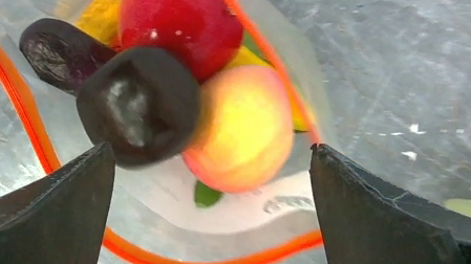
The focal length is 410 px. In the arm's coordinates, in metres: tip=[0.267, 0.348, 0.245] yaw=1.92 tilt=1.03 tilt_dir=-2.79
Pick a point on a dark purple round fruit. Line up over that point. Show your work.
Dark purple round fruit: pixel (137, 104)
Going straight down, the gripper lands at: (213, 152)
Error right in the image ≈ -0.034 m
Error up in the image ≈ 0.022 m
Image right, in the arm's axes = (cos(yaw), sin(yaw)) = (cos(1.92), sin(1.92)) = (-0.342, 0.940)
Image up, in the arm's axes = (-sin(yaw), cos(yaw)) = (-0.940, -0.342)
Move = error right * image right + error up * image up = -0.034 * (-0.342, 0.940) + 0.022 * (-0.940, -0.342) = (-0.009, -0.039) m
Target = tip + move = (0.267, 0.348) + (-0.009, -0.039) = (0.258, 0.309) m
Distance to move = sqrt((-0.009)^2 + (-0.039)^2) = 0.040 m
Lined up before the move (within 0.02 m)? 0.040 >= 0.02, so no
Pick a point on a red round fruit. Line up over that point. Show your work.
Red round fruit: pixel (172, 12)
Going straight down, the gripper lands at: (213, 152)
Error right in the image ≈ -0.021 m
Error up in the image ≈ 0.076 m
Image right, in the arm's axes = (cos(yaw), sin(yaw)) = (cos(1.92), sin(1.92)) = (-0.342, 0.940)
Image up, in the arm's axes = (-sin(yaw), cos(yaw)) = (-0.940, -0.342)
Move = error right * image right + error up * image up = -0.021 * (-0.342, 0.940) + 0.076 * (-0.940, -0.342) = (-0.064, -0.046) m
Target = tip + move = (0.267, 0.348) + (-0.064, -0.046) = (0.203, 0.302) m
Distance to move = sqrt((-0.064)^2 + (-0.046)^2) = 0.079 m
Lined up before the move (within 0.02 m)? 0.079 >= 0.02, so no
